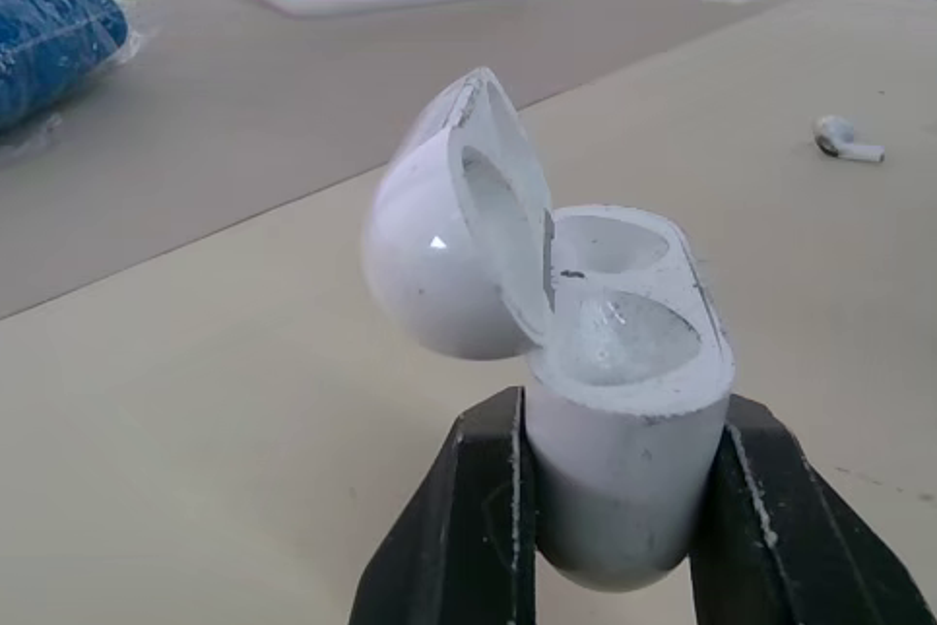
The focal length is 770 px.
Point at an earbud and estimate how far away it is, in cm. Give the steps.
Location: (835, 131)
Edge pixels: (814, 131), (883, 148)
Span in pixels = sqrt((883 - 814)**2 + (148 - 131)**2) = 71 px
True span ~ 2.8 cm
Distance from the camera = focal length * true span / span in pixels = 770 * 2.8 / 71 = 30.4 cm
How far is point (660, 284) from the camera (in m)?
0.082
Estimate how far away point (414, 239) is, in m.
0.062
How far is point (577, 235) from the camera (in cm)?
9.3
